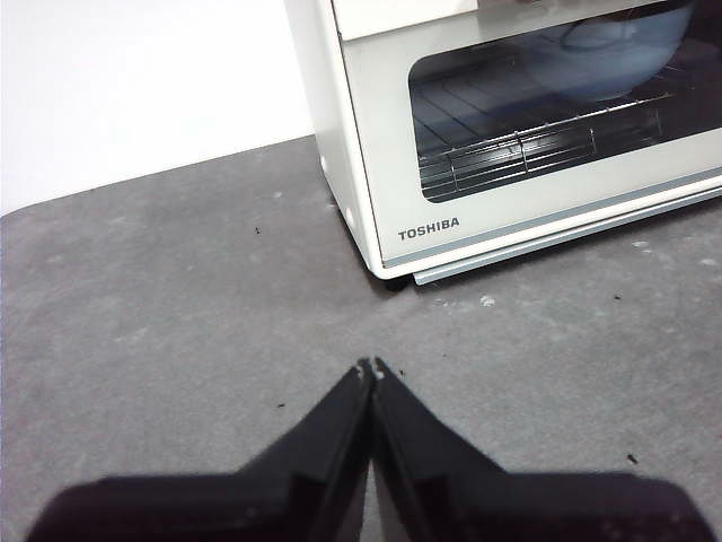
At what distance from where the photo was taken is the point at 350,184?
0.326 metres

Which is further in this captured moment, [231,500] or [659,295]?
[659,295]

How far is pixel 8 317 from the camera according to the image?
0.439 m

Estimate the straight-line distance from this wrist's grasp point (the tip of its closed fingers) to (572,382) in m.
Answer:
0.188

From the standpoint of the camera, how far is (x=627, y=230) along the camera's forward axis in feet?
1.266

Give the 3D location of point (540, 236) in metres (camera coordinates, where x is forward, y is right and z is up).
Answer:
(0.357, 0.119, 0.024)

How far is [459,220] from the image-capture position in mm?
335

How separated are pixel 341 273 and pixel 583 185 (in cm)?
18.7

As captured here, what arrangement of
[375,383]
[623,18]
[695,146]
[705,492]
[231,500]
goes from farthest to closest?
[695,146] > [623,18] > [705,492] > [375,383] > [231,500]

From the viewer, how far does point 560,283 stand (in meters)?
0.347

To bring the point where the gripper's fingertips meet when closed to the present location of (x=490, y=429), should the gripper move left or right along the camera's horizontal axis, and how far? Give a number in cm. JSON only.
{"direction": "right", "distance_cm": 6.0}

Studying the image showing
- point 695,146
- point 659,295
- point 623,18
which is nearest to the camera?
point 623,18

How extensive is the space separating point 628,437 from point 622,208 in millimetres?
177

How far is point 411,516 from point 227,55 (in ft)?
2.245

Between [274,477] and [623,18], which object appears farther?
[623,18]

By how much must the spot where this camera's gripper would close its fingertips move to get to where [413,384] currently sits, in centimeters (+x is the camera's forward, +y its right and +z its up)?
(17.0, 2.4, -3.5)

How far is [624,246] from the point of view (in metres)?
0.369

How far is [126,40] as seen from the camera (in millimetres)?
617

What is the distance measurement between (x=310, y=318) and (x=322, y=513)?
0.294 m

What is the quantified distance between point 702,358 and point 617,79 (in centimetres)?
17.1

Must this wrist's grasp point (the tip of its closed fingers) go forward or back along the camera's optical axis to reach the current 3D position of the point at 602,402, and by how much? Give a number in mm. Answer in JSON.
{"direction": "forward", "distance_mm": 137}

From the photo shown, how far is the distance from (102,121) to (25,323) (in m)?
0.330

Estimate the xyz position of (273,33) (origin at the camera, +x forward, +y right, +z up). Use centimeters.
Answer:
(65.7, -12.2, 30.4)

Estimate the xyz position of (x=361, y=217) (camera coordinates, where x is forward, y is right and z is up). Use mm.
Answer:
(322, -5, 34)

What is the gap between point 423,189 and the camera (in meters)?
0.318

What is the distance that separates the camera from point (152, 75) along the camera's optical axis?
64.3cm

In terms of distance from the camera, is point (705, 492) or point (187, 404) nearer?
point (705, 492)
